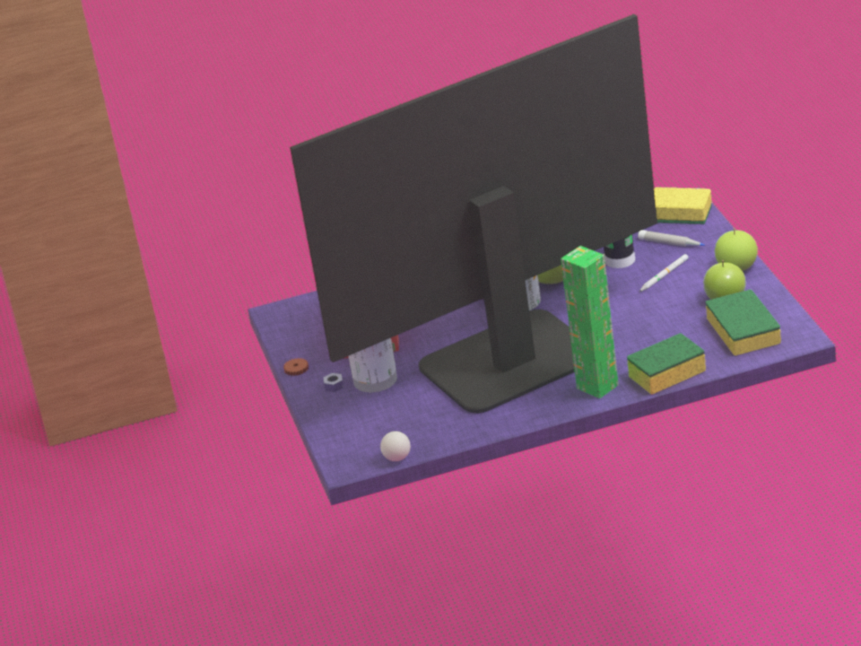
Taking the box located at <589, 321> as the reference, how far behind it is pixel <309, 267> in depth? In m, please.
2.02 m.
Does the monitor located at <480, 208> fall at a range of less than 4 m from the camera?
Yes.
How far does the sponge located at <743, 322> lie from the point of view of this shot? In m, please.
3.25 m.
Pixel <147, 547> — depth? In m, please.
4.37 m.
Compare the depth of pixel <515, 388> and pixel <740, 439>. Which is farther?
Pixel <740, 439>.
